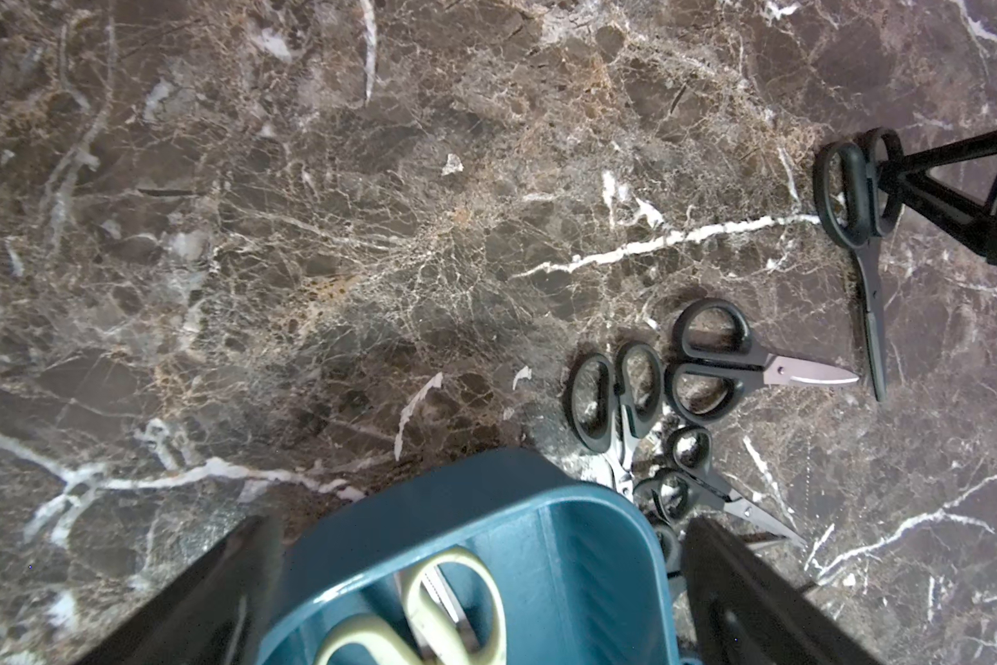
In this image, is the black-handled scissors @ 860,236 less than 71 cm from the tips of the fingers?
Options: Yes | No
Yes
